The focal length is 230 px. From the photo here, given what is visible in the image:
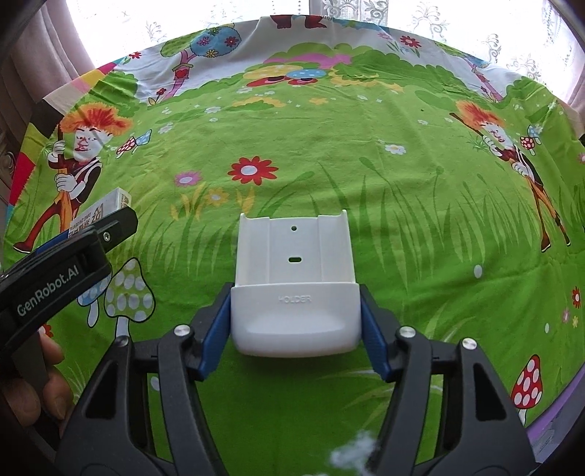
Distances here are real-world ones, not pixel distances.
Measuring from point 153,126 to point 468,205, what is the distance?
35.9 centimetres

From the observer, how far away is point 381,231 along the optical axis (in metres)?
0.14

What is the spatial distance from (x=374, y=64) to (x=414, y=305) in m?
0.35

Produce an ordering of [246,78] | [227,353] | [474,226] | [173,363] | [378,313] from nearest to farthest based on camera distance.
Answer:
[173,363] < [378,313] < [227,353] < [474,226] < [246,78]

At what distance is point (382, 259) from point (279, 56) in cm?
37.1

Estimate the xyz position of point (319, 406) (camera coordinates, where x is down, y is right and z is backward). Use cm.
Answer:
(9.7, 1.2, -9.3)

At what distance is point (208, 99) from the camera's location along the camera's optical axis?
9.65 inches

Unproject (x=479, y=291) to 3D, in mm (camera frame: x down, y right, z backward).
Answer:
(45, 128, -114)

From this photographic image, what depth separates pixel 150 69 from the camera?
0.928ft

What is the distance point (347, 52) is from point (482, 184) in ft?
1.00

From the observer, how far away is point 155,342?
0.07 m

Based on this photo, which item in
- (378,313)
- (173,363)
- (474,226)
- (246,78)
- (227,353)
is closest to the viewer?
(173,363)

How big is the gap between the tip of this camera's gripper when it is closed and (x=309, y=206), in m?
0.06

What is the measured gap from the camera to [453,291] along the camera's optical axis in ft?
0.38

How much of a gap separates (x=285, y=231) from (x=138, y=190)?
153 millimetres

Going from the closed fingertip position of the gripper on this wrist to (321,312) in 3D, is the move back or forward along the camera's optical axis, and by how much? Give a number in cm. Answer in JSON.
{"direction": "back", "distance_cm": 3.5}

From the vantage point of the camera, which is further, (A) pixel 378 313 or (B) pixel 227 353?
(B) pixel 227 353

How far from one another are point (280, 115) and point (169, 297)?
0.19m

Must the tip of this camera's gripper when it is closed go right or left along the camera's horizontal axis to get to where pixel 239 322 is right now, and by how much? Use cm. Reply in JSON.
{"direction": "left", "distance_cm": 2.7}

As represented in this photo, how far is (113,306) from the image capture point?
0.396 ft

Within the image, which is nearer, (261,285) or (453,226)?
(261,285)

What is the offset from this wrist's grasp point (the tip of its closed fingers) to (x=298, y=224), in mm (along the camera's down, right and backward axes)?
(-38, 0, -3)

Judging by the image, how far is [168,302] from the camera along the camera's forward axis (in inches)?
4.85

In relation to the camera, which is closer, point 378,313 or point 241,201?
point 378,313

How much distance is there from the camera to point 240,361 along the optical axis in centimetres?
10.7

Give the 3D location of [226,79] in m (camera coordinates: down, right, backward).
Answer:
(-0.223, -0.105, -0.275)

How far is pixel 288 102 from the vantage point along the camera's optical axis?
0.731 feet
